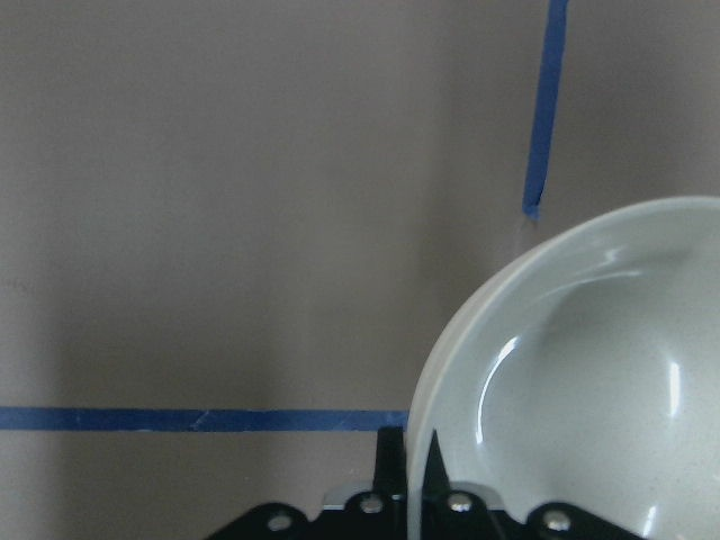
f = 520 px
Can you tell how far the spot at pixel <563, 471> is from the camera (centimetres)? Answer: 20.5 centimetres
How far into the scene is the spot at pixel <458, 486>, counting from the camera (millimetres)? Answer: 128 millimetres
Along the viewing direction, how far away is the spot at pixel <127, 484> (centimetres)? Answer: 22.2 centimetres
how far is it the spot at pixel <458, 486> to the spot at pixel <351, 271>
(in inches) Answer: 4.5 inches
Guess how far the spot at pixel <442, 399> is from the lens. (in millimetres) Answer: 201 millimetres
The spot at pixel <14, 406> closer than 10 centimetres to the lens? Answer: No
